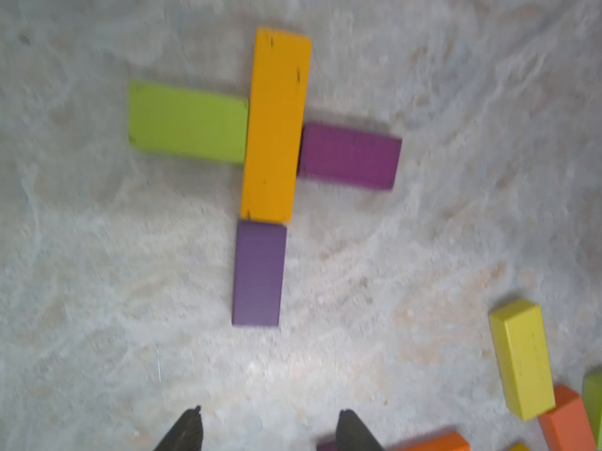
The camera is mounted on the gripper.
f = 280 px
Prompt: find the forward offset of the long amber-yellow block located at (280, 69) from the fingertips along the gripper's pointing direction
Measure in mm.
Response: About 108 mm.

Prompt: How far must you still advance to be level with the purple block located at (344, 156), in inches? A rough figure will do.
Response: About 4 in.

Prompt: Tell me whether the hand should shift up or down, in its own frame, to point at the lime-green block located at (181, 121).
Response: Up.

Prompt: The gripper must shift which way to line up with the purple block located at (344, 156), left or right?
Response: Right.

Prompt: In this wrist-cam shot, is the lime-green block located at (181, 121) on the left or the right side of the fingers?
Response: Left.

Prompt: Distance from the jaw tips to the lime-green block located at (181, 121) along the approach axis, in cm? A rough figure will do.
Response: About 10 cm.

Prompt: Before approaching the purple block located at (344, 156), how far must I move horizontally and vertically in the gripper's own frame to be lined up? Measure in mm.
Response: Right by 42 mm, then up by 67 mm.

